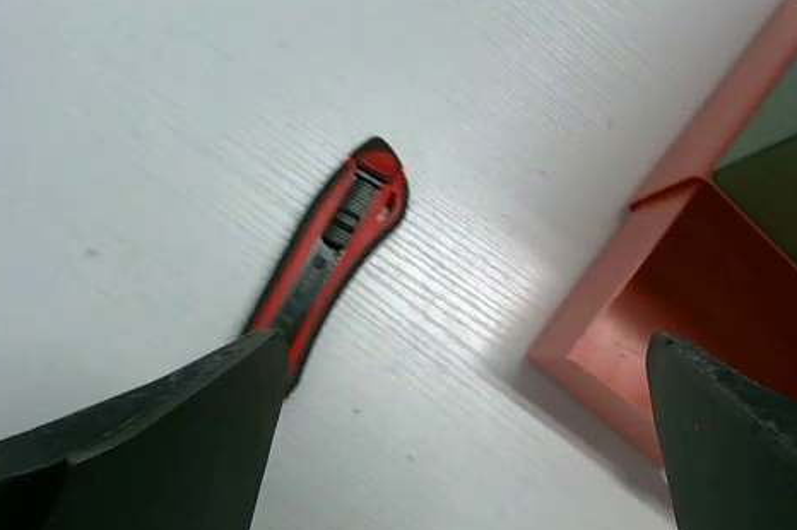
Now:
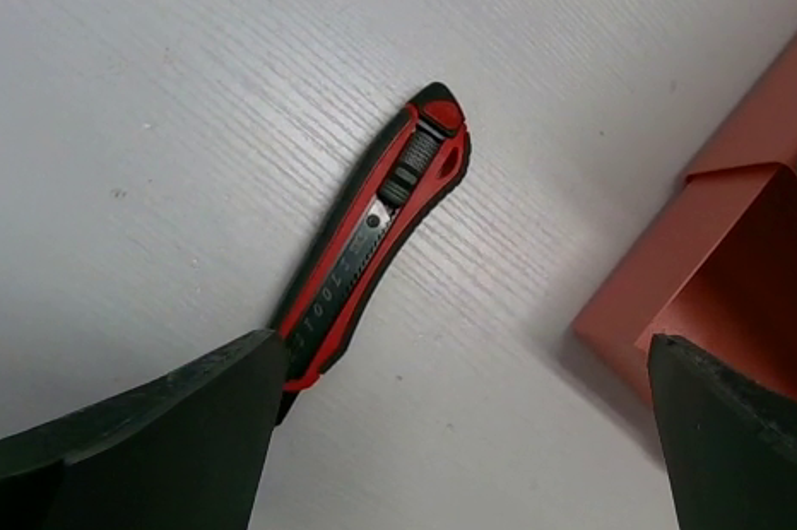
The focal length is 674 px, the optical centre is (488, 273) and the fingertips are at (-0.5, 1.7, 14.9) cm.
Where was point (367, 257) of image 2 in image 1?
[315, 295]
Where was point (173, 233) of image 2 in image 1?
[140, 284]
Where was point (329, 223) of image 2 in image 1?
[279, 267]
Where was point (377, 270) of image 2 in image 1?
[325, 307]
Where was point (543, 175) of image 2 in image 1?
[487, 215]
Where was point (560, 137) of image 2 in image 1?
[501, 179]
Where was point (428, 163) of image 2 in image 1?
[368, 207]
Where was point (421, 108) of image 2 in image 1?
[359, 159]
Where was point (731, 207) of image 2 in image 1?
[660, 222]
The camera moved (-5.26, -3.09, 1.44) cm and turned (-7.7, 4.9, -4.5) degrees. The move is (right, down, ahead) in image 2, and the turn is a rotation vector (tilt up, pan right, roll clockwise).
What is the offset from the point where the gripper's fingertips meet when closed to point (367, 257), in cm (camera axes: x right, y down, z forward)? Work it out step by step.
Match in image 1: (315, 295)
Lens distortion: small
Corrected for the turn = (315, 295) rotated by (7.7, -4.9, 4.5) degrees = (253, 187)
Shift in x = 253 - 367 = -114 px
Pixels from centre = 253 - 488 = -235 px
Depth = (focal length * move right - pixels from centre * move ahead) / shift = (674 * (-5.26) - (-235) * 1.44) / (-114) = (-3545.24 - (-338.4)) / (-114) = -3206.84 / (-114) = 28.1 cm
Right of the camera = (x - centre x) * depth / focal length = (367 - 488) * 28.1 / 674 = -5.0 cm
Down from the camera = (y - centre y) * depth / focal length = (257 - 273) * 28.1 / 674 = -0.7 cm
From the fingertips = (right, down, depth) - fingertips = (-5.0, -0.7, 28.1) - (-0.5, 1.7, 14.9) = (-4.5, -2.4, 13.2) cm
Between the fingers? no
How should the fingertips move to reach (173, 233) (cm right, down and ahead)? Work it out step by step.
Match in image 1: (140, 284)
Lens distortion: small
Corrected for the turn = (140, 284) rotated by (7.7, -4.9, 4.5) degrees = (63, 160)
Shift in x = 63 - 173 = -110 px
Pixels from centre = 63 - 488 = -425 px
Depth = (focal length * move right - pixels from centre * move ahead) / shift = (674 * (-5.26) - (-425) * 1.44) / (-110) = (-3545.24 - (-612)) / (-110) = -2933.24 / (-110) = 26.7 cm
Right of the camera = (x - centre x) * depth / focal length = (173 - 488) * 26.7 / 674 = -12.5 cm
Down from the camera = (y - centre y) * depth / focal length = (233 - 273) * 26.7 / 674 = -1.6 cm
From the fingertips = (right, down, depth) - fingertips = (-12.5, -1.6, 26.7) - (-0.5, 1.7, 14.9) = (-12.0, -3.3, 11.8) cm
Between the fingers? no
